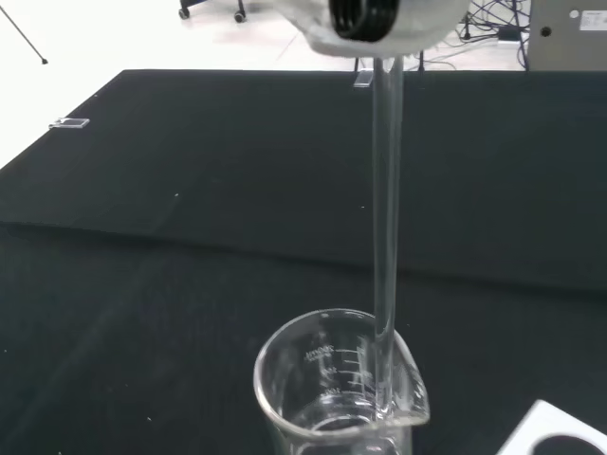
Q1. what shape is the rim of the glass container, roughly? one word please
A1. round

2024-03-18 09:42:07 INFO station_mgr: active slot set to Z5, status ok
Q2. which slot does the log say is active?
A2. the active slot is Z5.

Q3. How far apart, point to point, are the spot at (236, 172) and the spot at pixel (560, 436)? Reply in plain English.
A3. About 40.0 cm, straight-line.

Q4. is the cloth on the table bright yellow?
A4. no, the cloth is black.

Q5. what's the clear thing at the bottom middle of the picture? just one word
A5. beaker

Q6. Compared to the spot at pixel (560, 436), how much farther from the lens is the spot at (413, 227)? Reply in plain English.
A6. Roughly 24.1 cm farther from the camera.

